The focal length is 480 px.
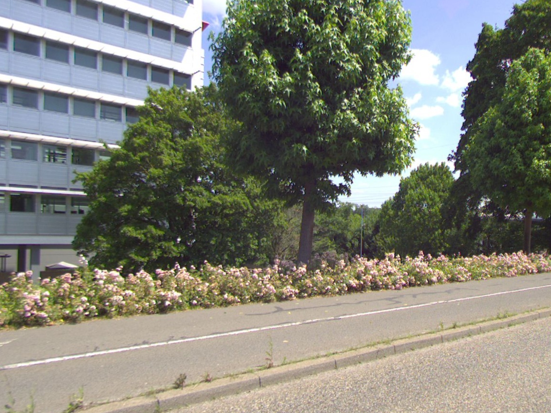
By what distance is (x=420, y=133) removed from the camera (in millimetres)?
10824

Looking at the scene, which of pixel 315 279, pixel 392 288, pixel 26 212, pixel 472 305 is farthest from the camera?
pixel 26 212

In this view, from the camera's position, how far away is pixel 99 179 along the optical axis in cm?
2401

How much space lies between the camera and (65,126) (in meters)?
35.2

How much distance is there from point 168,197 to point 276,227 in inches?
227

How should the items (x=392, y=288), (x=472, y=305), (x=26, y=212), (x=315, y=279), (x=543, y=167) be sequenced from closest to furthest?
(x=472, y=305), (x=315, y=279), (x=392, y=288), (x=543, y=167), (x=26, y=212)

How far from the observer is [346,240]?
63.9 meters

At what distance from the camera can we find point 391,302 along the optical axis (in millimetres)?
8737

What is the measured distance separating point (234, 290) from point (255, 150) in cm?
309

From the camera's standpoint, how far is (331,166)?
37.2ft

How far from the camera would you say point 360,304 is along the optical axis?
8.45 meters

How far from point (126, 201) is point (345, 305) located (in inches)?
622

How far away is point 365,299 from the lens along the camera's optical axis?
9038 millimetres

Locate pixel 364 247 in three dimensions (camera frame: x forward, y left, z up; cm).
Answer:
(6363, -1213, -541)

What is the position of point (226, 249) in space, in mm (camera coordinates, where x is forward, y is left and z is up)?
(25814, 2560, -2220)

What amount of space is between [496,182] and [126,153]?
15.5 metres

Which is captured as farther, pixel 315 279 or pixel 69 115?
pixel 69 115

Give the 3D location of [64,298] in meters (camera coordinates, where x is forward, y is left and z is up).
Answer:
(7.20, 3.04, -1.29)

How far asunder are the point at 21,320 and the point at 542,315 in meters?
8.29

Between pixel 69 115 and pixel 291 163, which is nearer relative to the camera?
pixel 291 163

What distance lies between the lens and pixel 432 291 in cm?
1002

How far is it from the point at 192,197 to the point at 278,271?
12178 millimetres

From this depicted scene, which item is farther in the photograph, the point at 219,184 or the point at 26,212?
the point at 26,212
